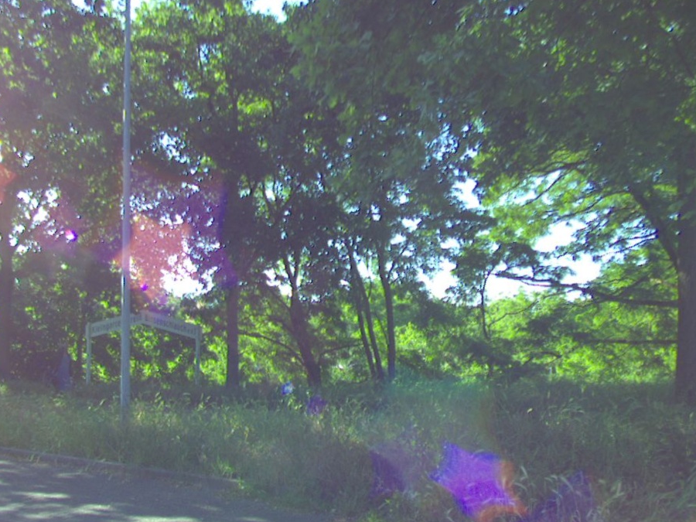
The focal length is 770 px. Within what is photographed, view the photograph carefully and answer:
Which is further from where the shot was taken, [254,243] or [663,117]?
[254,243]

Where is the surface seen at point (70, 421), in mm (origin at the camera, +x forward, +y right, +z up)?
(11023, -4164, -2326)

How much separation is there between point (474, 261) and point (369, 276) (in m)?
3.42

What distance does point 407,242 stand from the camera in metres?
22.6

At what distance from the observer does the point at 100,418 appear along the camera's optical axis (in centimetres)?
1040

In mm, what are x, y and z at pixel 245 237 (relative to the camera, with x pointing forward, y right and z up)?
(14652, -1954, 449)

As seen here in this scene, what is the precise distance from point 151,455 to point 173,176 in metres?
10.4

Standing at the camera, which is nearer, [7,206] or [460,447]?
[460,447]

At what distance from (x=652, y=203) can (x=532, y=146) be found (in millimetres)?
14942

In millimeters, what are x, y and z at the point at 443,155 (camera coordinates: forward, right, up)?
(12107, 1367, 1502)

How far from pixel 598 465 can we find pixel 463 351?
67.7 feet

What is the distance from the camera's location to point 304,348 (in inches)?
1010

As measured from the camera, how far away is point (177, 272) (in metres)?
17.2

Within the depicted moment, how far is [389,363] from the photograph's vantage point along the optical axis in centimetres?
2877

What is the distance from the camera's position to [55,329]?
1023 inches

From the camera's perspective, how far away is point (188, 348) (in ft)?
88.2

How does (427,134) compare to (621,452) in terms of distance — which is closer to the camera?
(427,134)

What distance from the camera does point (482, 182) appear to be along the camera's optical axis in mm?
25792

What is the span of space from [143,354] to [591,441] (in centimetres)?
2408

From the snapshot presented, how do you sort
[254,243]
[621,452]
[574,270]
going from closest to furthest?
[621,452]
[254,243]
[574,270]

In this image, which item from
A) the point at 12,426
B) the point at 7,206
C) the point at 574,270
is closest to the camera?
the point at 12,426

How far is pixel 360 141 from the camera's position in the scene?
225 inches

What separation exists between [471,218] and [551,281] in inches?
120
